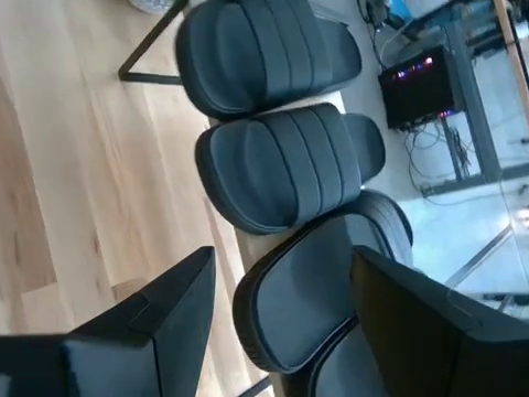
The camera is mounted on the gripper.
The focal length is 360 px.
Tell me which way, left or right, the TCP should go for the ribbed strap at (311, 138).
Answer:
Right, I think.
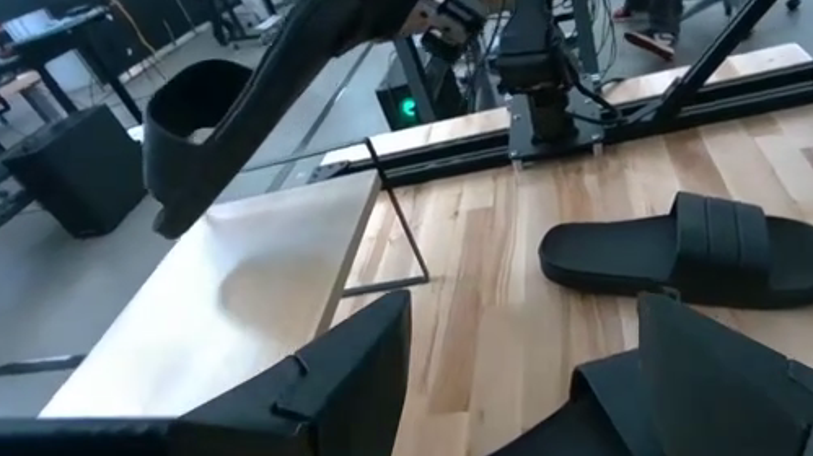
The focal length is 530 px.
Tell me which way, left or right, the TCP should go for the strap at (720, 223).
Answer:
Right, I think.
